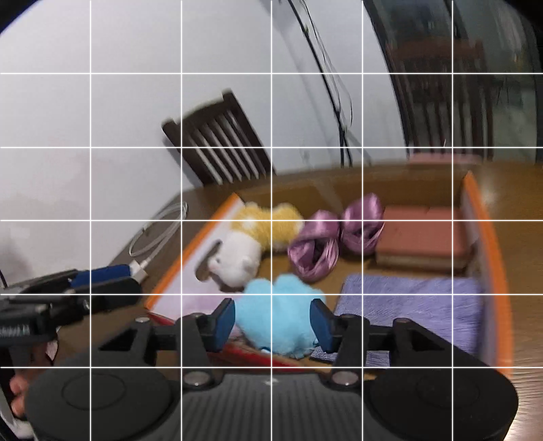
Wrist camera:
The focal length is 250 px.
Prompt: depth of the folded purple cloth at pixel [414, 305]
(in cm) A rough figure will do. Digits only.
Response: 17

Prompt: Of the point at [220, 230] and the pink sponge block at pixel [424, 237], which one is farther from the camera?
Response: point at [220, 230]

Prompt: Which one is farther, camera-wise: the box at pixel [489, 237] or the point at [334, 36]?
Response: point at [334, 36]

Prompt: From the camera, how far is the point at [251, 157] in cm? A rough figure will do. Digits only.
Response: 102

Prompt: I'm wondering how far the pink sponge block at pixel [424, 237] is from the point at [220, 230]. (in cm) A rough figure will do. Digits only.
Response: 26

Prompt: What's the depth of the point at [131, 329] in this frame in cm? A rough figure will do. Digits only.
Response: 8

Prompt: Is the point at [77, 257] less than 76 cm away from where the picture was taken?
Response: Yep.

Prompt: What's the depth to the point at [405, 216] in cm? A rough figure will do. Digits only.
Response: 26

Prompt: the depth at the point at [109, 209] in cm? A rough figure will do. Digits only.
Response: 61

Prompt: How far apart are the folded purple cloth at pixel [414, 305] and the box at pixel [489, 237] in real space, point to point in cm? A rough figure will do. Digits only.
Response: 9

